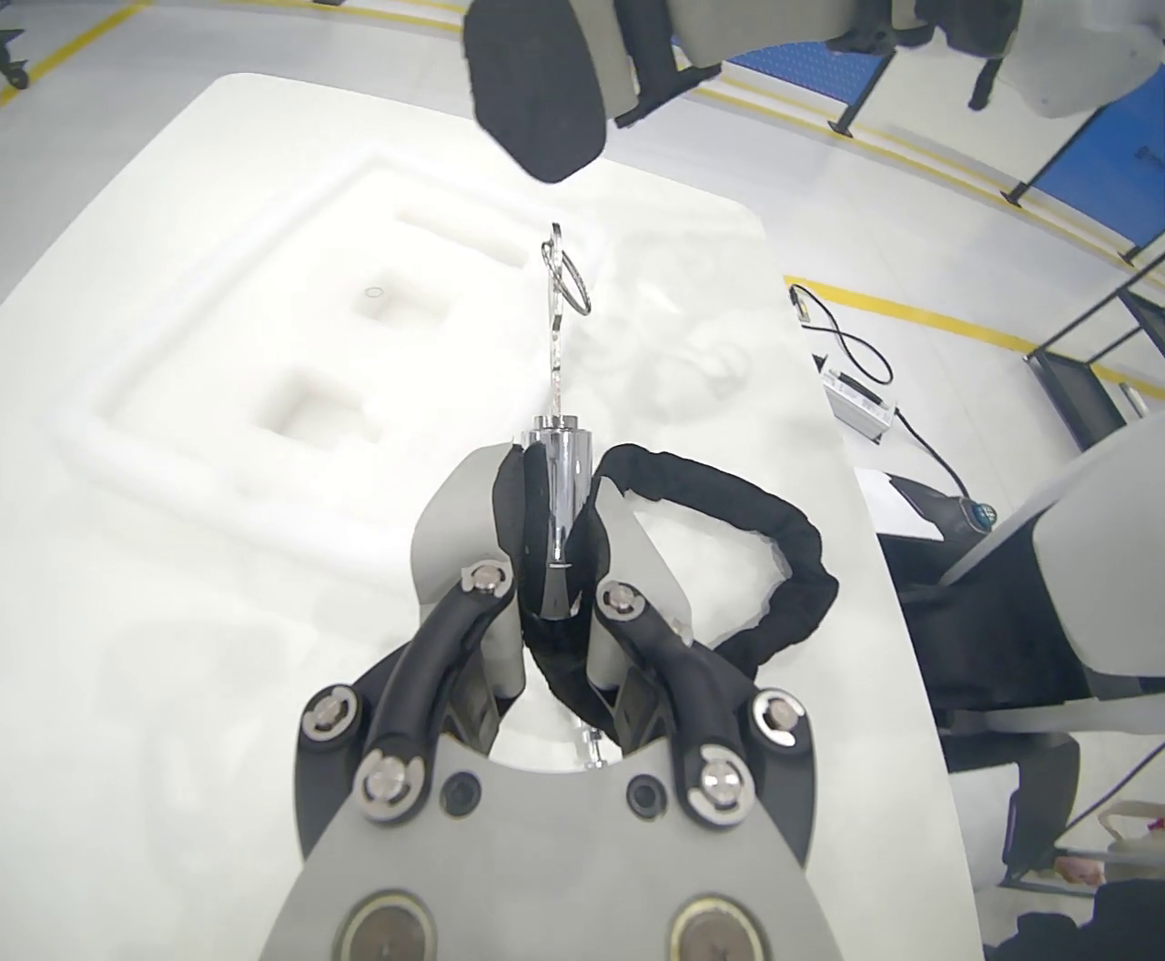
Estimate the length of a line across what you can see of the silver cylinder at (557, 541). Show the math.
Real span ≈ 5.1 cm
Edges: (557, 417), (557, 619)
Span in the image = 619 - 417 = 202 px
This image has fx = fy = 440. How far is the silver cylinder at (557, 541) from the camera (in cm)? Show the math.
Distance from the camera = focal length * real span / span in the image = 440 * 5.1 / 202 = 11.1 cm
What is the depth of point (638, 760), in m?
0.062
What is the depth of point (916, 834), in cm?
21.8
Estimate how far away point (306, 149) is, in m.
0.357
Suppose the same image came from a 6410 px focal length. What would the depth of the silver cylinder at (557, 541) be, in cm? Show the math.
Distance from the camera = focal length * real span / span in the image = 6410 * 5.1 / 202 = 161.8 cm
